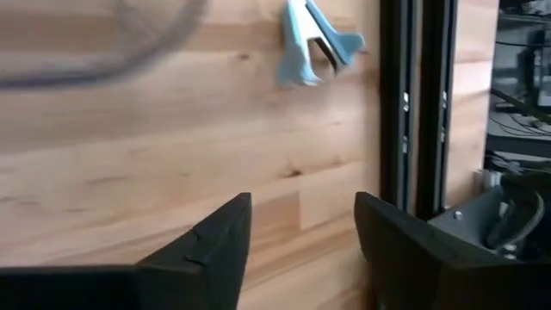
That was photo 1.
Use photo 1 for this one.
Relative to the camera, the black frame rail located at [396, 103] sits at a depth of 237 millimeters.
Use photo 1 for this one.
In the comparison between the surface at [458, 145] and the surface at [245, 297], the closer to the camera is the surface at [245, 297].
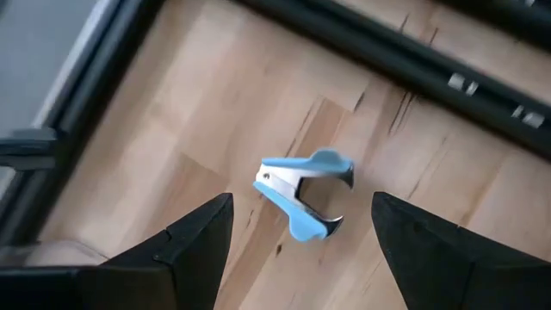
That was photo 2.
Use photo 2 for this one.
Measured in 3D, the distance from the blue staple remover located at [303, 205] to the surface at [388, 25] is 108 millimeters.
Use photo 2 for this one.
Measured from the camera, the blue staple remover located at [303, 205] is 152 millimeters away.
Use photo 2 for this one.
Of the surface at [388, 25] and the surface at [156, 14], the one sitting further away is the surface at [156, 14].
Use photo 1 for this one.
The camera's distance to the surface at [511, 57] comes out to 1714 millimeters.
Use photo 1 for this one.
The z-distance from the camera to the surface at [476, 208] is 320 millimeters.
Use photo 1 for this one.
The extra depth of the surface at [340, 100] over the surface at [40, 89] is 93 millimeters.
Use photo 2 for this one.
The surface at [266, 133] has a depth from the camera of 175 millimeters.
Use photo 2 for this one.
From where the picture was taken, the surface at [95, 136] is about 187 millimeters away.
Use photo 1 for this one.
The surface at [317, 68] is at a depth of 209 millimeters.
